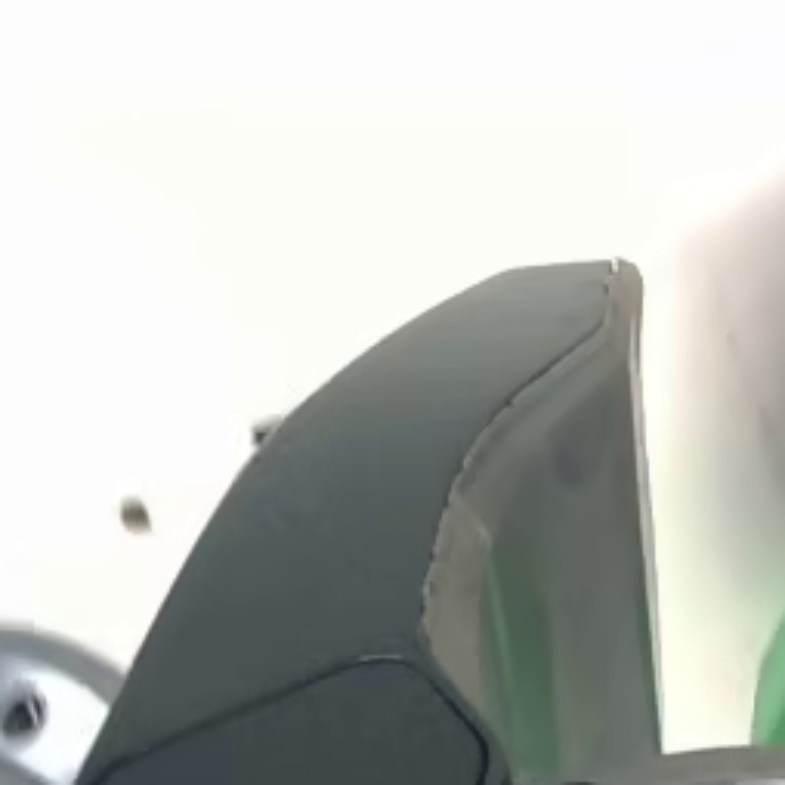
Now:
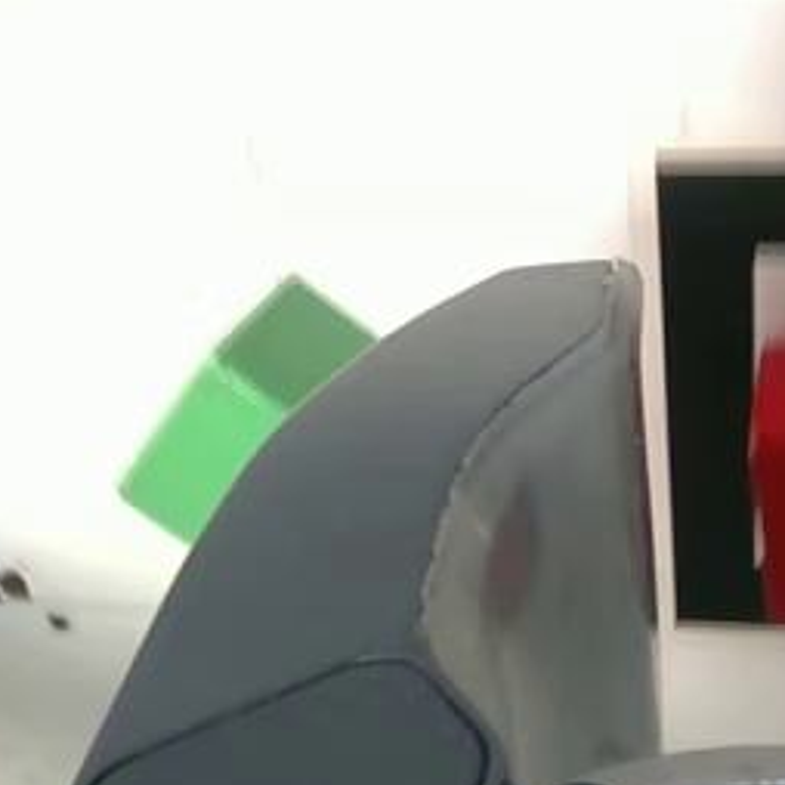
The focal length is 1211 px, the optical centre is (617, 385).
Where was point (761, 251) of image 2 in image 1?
out of view
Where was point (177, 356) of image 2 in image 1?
[727, 625]
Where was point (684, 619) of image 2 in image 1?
out of view
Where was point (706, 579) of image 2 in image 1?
out of view
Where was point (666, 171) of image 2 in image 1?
out of view
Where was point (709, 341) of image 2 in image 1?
out of view
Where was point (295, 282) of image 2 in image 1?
out of view
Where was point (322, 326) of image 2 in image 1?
out of view
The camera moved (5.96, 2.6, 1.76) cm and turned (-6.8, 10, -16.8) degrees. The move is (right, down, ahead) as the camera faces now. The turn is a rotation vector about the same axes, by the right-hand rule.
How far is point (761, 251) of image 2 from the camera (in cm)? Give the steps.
In image 1: out of view, so can't triangulate
Depth ≈ 22.8 cm
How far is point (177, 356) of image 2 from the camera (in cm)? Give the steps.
In image 1: (727, 625)
Lens distortion: small
With the camera's turn undone = (727, 625) rotated by (6.8, -10, 16.8) degrees = (465, 471)
Parallax in x = 465 - 177 = 288 px
Pixels from centre = 465 - 617 = -152 px
Depth = (focal length · move right - pixels from centre · move ahead) / parallax = (1211 · 5.96 - (-152) · 1.76) / 288 = (7217.56 - (-267.52)) / 288 = 7485.08 / 288 = 26.0 cm
